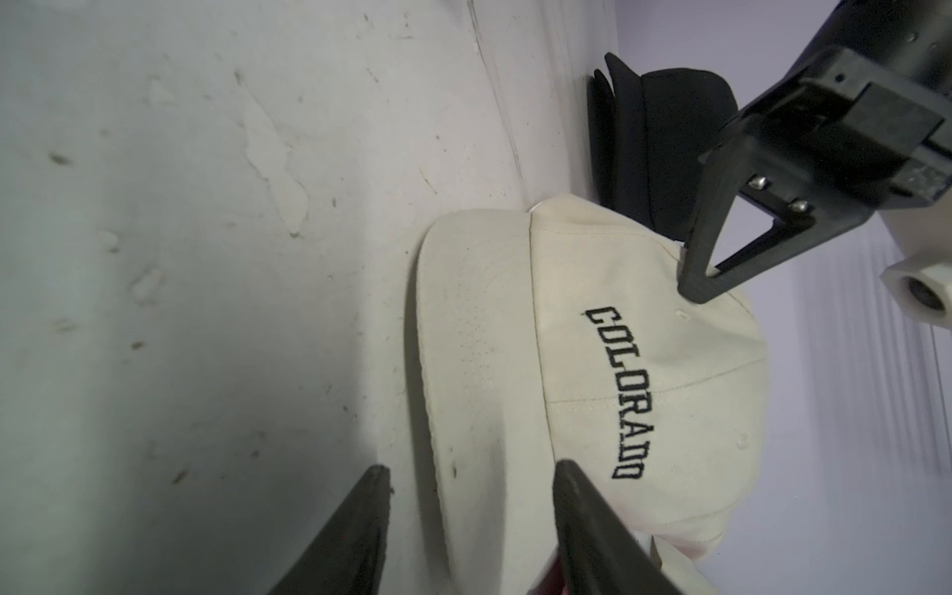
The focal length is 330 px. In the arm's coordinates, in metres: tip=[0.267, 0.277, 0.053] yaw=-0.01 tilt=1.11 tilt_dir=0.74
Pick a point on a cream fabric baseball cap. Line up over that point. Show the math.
Cream fabric baseball cap: pixel (573, 362)
Spot straight below the gripper: (432, 471)
Offset right in the picture ≈ 0.081 m
Offset up in the picture ≈ 0.032 m
Picture right, in the arm's axes = (cos(yaw), sin(yaw)) = (cos(-0.01), sin(-0.01)) = (1.000, -0.010)
Picture up, in the arm's axes = (-sin(yaw), cos(yaw)) = (0.010, 1.000)
Move = offset right × picture right + offset up × picture up = 0.081 × (1.000, -0.010) + 0.032 × (0.010, 1.000) = (0.081, 0.031) m
Goal = tip + move = (0.267, 0.277) + (0.081, 0.031) = (0.348, 0.308) m
Distance to move = √(0.081² + 0.031²) = 0.087 m
Lined up before moving (within 0.02 m)? 0.087 ≥ 0.02, so no
